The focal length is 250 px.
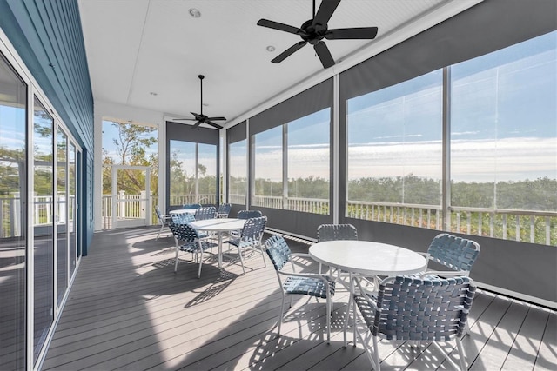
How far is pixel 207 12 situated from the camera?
3398 mm

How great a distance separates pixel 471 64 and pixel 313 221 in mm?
3683

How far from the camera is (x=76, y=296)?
2840 mm

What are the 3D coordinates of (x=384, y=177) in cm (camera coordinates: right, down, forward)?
(181, -13, 430)

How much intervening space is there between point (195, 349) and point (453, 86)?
13.8 feet

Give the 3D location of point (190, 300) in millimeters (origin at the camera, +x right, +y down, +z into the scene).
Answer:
(-988, 1285, 2803)

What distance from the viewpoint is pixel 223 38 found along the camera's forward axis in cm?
398

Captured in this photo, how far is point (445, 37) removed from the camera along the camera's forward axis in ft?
10.8

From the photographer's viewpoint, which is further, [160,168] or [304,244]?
[160,168]

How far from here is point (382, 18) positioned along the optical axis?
351cm

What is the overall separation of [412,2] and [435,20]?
1.33 ft

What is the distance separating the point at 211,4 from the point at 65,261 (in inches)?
140

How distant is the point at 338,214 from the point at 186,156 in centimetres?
591

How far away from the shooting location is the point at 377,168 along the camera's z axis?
4359 mm

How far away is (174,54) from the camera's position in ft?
14.6

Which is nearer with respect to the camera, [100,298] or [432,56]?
[100,298]

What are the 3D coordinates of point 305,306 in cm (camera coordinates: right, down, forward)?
(29, 129, 267)

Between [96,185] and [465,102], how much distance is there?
27.5 feet

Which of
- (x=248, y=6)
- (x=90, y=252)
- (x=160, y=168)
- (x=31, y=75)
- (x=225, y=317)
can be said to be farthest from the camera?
(x=160, y=168)

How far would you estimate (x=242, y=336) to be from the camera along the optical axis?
212 centimetres

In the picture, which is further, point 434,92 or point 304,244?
point 304,244

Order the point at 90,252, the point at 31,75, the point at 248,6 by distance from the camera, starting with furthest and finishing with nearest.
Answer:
the point at 90,252, the point at 248,6, the point at 31,75

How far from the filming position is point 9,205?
1189 millimetres
